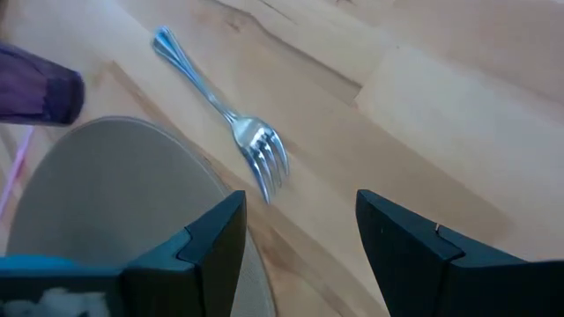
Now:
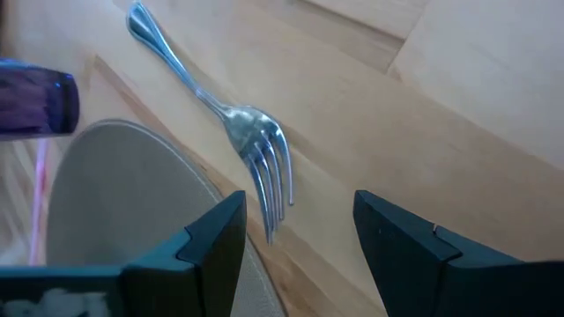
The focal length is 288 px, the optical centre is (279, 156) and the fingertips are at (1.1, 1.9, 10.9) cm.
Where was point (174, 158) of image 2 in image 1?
[180, 151]
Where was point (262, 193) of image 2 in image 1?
[259, 179]
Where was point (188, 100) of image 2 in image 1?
[199, 106]
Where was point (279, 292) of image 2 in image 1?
[261, 254]
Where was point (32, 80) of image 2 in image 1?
[39, 71]
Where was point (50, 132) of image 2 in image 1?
[50, 121]
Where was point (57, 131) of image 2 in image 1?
[58, 121]
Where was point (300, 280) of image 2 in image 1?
[279, 244]
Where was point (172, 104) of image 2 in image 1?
[184, 107]
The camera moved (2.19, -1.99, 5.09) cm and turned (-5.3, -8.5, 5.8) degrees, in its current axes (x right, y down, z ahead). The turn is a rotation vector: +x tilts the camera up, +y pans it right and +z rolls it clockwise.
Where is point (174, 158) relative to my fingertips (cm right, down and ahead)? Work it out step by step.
Same point in image 1: (180, 151)
Lens distortion: small
Corrected for the turn = (180, 151) rotated by (5.3, 8.5, -5.8) degrees = (224, 133)
Disparity in x = 224 - 174 = 50 px
Pixels from centre = 224 - 279 = -55 px
Depth = (focal length × move right - pixels from centre × move ahead) / disparity = (288 × 2.19 - (-55) × 5.09) / 50 = (630.72 - (-279.95)) / 50 = 910.67 / 50 = 18.2 cm
Right of the camera = (x - centre x) × depth / focal length = (174 - 279) × 18.2 / 288 = -6.6 cm
Down from the camera = (y - centre y) × depth / focal length = (158 - 156) × 18.2 / 288 = 0.1 cm
From the fingertips = (right, down, depth) - fingertips = (-6.6, 0.1, 18.2) - (1.1, 1.9, 10.9) = (-7.7, -1.8, 7.3) cm
Between the fingers? no
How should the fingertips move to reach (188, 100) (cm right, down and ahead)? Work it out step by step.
Same point in image 1: (199, 106)
Lens distortion: small
Corrected for the turn = (199, 106) rotated by (5.3, 8.5, -5.8) degrees = (237, 86)
Disparity in x = 237 - 188 = 49 px
Pixels from centre = 237 - 279 = -42 px
Depth = (focal length × move right - pixels from centre × move ahead) / disparity = (288 × 2.19 - (-42) × 5.09) / 49 = (630.72 - (-213.78)) / 49 = 844.5 / 49 = 17.2 cm
Right of the camera = (x - centre x) × depth / focal length = (188 - 279) × 17.2 / 288 = -5.4 cm
Down from the camera = (y - centre y) × depth / focal length = (100 - 156) × 17.2 / 288 = -3.3 cm
From the fingertips = (right, down, depth) - fingertips = (-5.4, -3.3, 17.2) - (1.1, 1.9, 10.9) = (-6.5, -5.2, 6.3) cm
Between the fingers? no
